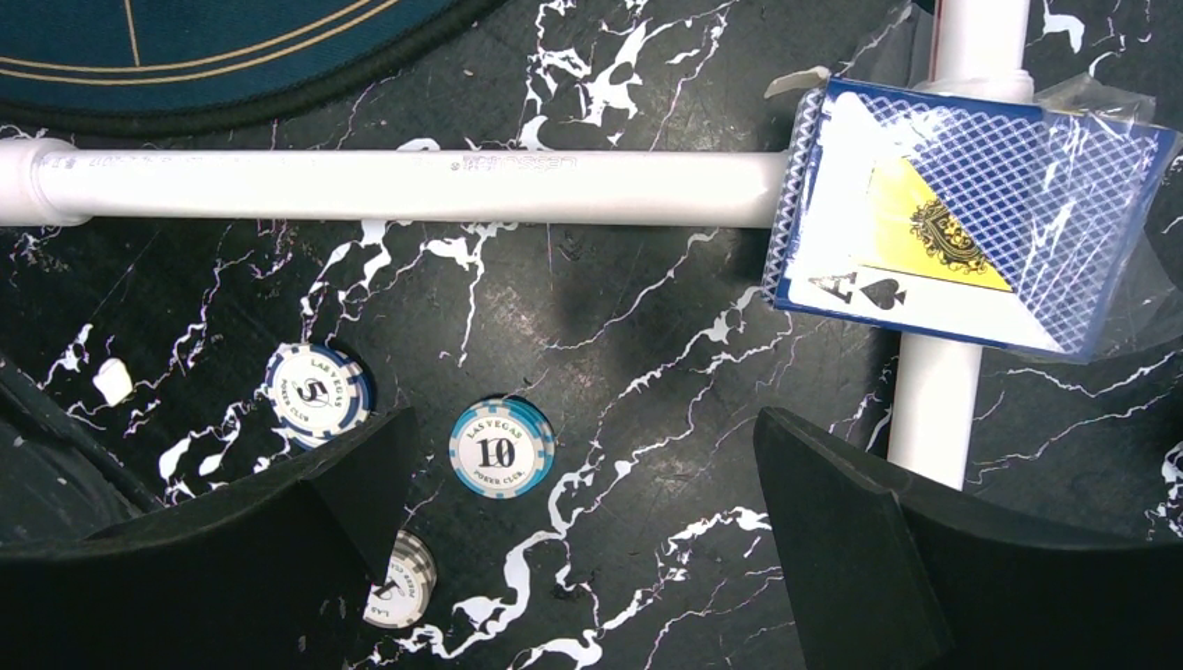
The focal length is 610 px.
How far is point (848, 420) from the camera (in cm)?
23.8
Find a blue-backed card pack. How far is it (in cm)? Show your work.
Location: (967, 203)
Edge pixels: (949, 336), (990, 102)
Size in pixels = sqrt((990 - 949)^2 + (336 - 102)^2) = 238 px
True size: about 6.4 cm
Depth = focal length * true size / size in pixels = 610 * 6.4 / 238 = 16.4 cm
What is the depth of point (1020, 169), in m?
0.161
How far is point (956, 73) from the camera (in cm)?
18.6
